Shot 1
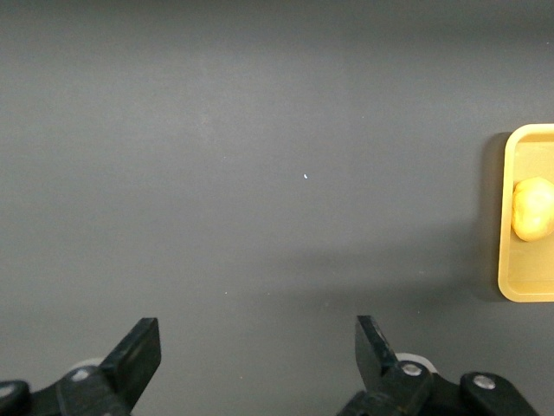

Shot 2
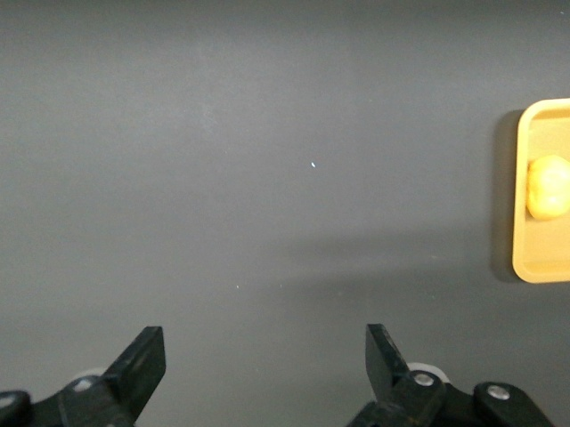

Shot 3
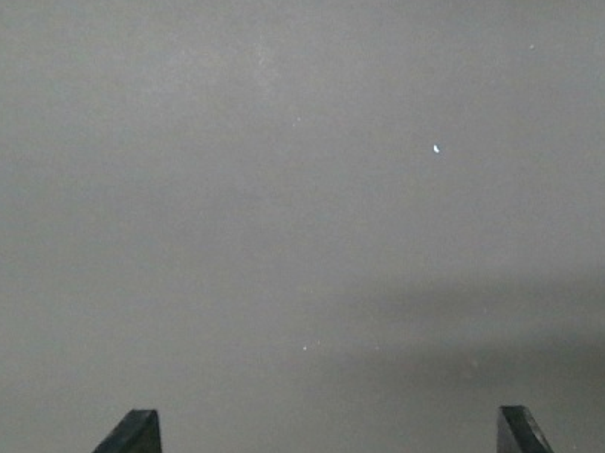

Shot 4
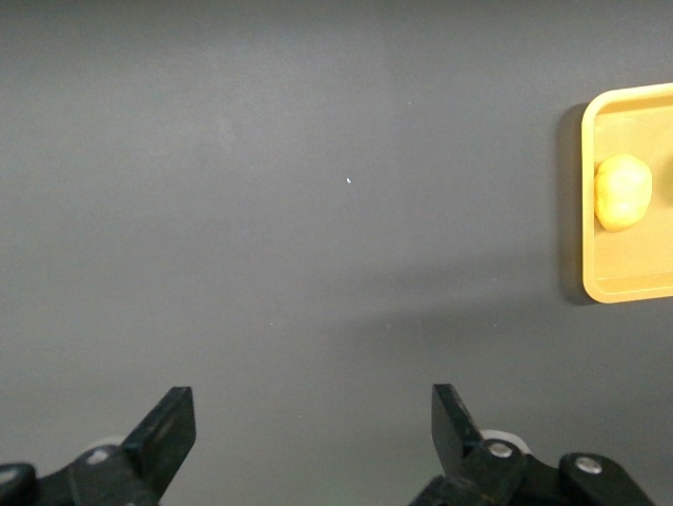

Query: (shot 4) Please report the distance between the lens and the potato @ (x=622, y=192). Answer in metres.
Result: 0.484
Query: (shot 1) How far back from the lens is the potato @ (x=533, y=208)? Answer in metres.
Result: 0.471
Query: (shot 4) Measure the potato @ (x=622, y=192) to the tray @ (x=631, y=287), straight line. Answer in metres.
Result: 0.136
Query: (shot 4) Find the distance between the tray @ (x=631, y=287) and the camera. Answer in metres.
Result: 0.535
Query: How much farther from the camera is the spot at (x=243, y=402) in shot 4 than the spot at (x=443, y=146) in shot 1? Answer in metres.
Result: 0.081
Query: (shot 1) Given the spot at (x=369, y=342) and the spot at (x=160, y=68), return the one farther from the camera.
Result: spot at (x=160, y=68)
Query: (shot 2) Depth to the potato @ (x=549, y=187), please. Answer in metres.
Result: 0.472
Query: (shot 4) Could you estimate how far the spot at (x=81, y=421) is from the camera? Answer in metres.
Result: 0.590
